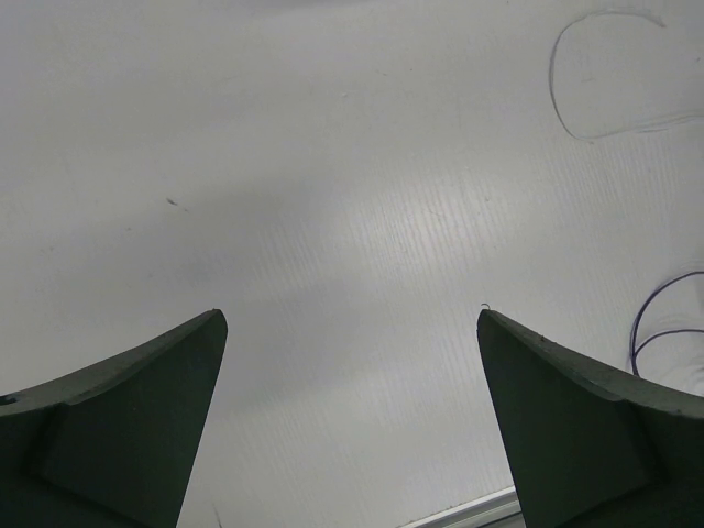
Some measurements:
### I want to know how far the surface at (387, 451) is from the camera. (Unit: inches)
About 12.1 inches.

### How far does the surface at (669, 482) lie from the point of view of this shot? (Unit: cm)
Roughly 6.0 centimetres from the viewpoint.

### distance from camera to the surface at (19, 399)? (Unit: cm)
It's roughly 7.5 centimetres from the lens.

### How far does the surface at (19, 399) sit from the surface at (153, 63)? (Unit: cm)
Roughly 26.2 centimetres in a straight line.

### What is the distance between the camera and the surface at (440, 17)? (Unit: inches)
Approximately 11.3 inches.

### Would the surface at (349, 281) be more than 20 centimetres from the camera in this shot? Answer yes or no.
Yes.

